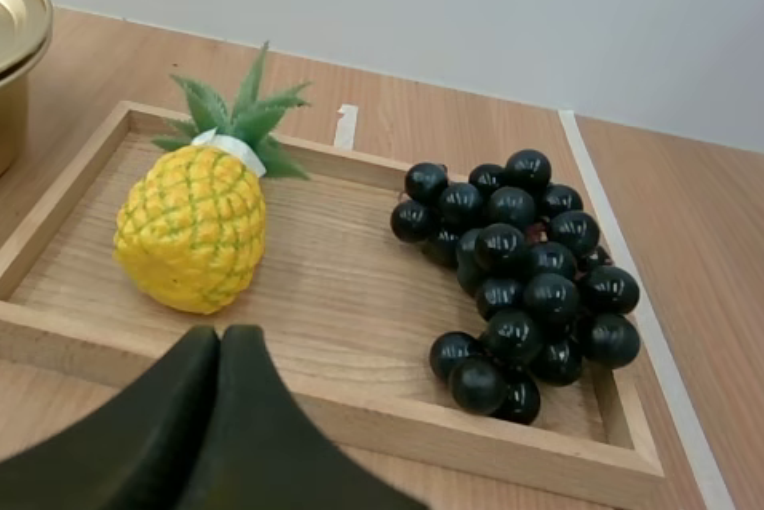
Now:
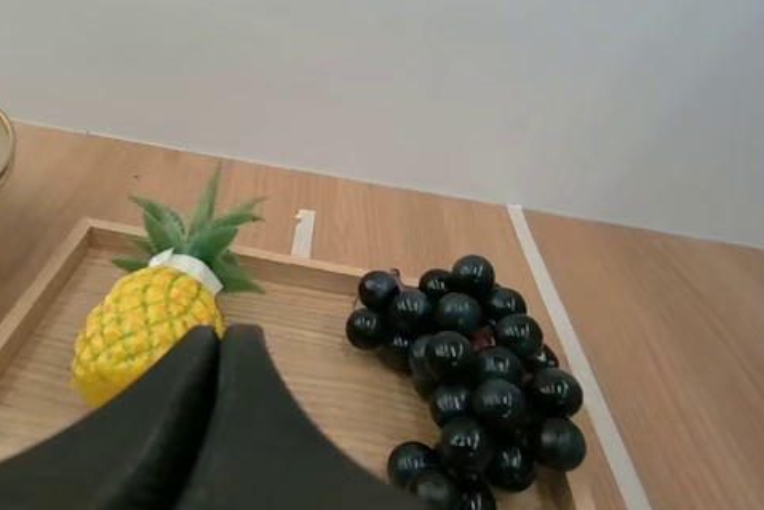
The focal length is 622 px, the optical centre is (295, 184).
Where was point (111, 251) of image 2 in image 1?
[150, 135]
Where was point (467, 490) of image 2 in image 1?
[512, 380]
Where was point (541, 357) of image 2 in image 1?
[593, 256]
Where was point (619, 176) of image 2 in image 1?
[683, 83]
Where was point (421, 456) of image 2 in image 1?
[465, 346]
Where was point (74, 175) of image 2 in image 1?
[111, 60]
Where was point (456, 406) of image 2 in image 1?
[504, 300]
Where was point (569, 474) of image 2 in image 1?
[617, 371]
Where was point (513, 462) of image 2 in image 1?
[561, 356]
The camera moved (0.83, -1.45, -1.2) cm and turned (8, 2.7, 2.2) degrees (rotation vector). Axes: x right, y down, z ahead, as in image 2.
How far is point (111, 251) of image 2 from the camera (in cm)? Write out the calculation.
Match in image 1: (150, 135)
Lens distortion: small
Without the rotation = (150, 135) rotated by (-8, -2.7, -2.2) degrees = (119, 228)
Disparity in y = 228 − 251 = -23 px
Pixels from centre = 228 − 184 = 44 px
Depth = (focal length × move down − pixels from centre × move ahead) / disparity = (622 × (-1.45) − 44 × (-1.2)) / (-23) = (-901.9 − (-52.8)) / (-23) = -849.1 / (-23) = 36.9 cm
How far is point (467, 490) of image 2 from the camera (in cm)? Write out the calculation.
Match in image 1: (512, 380)
Lens distortion: small
Without the rotation = (512, 380) rotated by (-8, -2.7, -2.2) degrees = (500, 468)
Disparity in x = 500 − 467 = 33 px
Pixels from centre = 500 − 295 = 205 px
Depth = (focal length × move right − pixels from centre × move ahead) / disparity = (622 × 0.83 − 205 × (-1.2)) / 33 = (516.26 − (-246)) / 33 = 762.26 / 33 = 23.1 cm
